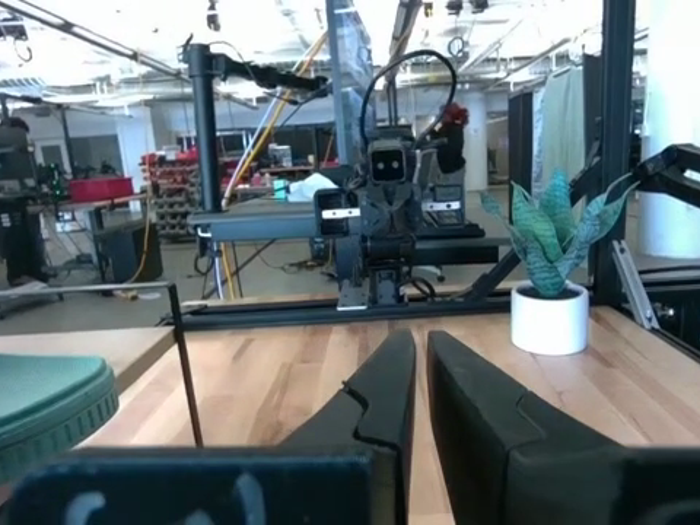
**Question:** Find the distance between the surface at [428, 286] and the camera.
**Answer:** The camera is 79.2 cm from the surface at [428, 286].

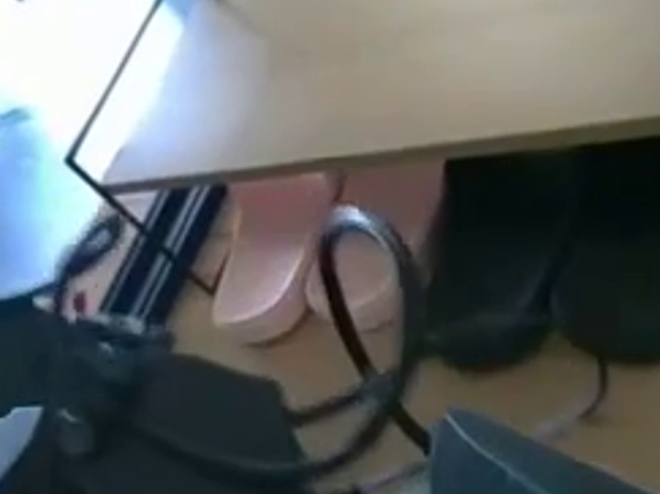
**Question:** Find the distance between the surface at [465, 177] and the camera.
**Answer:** The camera is 60.8 cm from the surface at [465, 177].

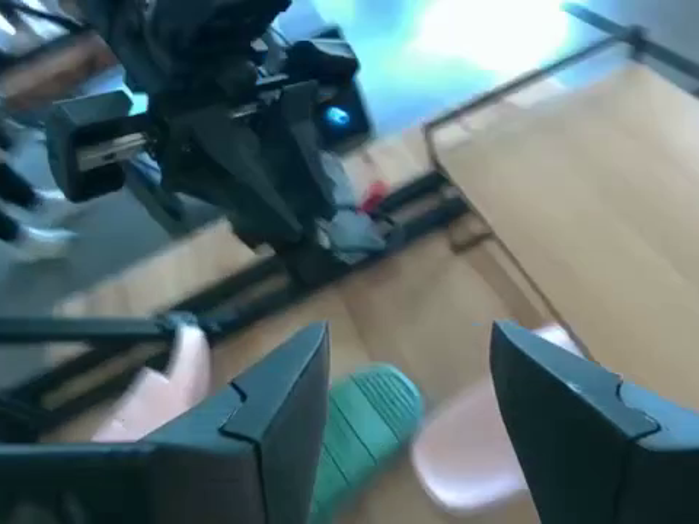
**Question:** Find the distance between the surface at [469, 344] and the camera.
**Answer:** The camera is 44.9 cm from the surface at [469, 344].

